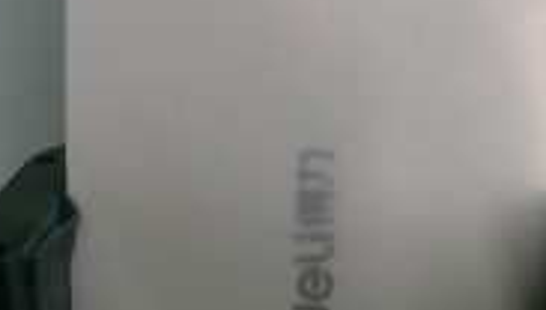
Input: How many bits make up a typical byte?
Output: Eight bits
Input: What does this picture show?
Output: It shows a close-up of a pale, flat surface with a grey printed logo, beside a dark gripper finger.
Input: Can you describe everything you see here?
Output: A pale, plain surface fills most of the view, with grey brand lettering printed near the bottom. A dark gripper finger shows at the lower left against a grey-green background, and there is a dark blurry shape at the lower right edge.
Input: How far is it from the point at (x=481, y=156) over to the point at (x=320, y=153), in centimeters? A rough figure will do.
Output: Approximately 2 cm
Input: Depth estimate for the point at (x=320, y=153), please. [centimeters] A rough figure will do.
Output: Approximately 8 cm
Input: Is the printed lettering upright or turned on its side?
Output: The lettering is turned on its side.
